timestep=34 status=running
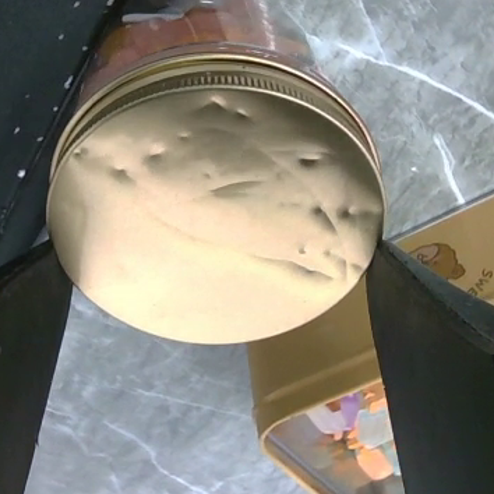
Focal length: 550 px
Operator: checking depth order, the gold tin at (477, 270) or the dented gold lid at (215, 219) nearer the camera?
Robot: The dented gold lid.
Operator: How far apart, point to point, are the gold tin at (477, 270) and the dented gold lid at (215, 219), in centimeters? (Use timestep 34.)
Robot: 13.3 centimeters.
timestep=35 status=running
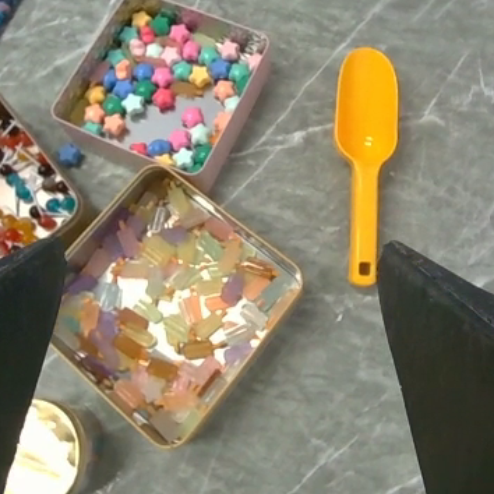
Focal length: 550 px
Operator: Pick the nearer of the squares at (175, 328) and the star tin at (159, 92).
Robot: The squares.
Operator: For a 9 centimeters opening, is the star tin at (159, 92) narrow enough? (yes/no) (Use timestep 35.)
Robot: No.
